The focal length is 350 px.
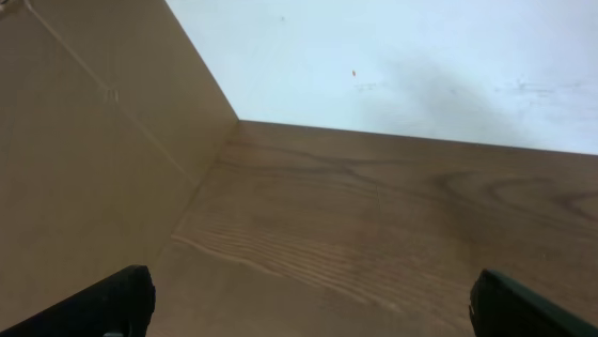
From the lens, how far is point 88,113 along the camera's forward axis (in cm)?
59.4

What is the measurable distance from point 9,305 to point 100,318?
0.631 m

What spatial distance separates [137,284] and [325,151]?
27.76 inches

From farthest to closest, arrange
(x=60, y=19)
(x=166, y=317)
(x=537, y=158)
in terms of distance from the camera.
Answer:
(x=166, y=317) > (x=537, y=158) > (x=60, y=19)

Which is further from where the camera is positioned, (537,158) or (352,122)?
(352,122)

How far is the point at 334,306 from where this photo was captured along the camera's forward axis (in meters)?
0.580

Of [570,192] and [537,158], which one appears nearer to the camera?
[570,192]

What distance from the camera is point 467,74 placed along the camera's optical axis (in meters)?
0.560

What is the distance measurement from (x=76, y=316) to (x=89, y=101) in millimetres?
624

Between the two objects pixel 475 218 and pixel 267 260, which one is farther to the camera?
pixel 267 260

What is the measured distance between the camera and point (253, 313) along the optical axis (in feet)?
2.022

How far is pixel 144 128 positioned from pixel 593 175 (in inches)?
32.32

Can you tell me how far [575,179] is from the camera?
0.576 metres

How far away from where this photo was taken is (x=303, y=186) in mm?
745

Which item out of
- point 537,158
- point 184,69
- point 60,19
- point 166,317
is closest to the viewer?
point 60,19

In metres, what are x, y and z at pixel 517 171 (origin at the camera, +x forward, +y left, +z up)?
(0.616, -0.399, -0.006)

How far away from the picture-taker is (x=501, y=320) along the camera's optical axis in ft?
0.262

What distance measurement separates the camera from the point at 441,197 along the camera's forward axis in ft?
2.078

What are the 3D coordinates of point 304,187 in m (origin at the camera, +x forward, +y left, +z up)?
(0.743, -0.013, -0.041)

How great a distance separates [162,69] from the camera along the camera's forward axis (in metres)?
0.707

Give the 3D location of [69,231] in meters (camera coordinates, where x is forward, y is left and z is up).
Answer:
(0.598, 0.388, -0.107)

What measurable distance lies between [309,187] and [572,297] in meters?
0.474

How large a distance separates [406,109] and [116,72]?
54.4 centimetres
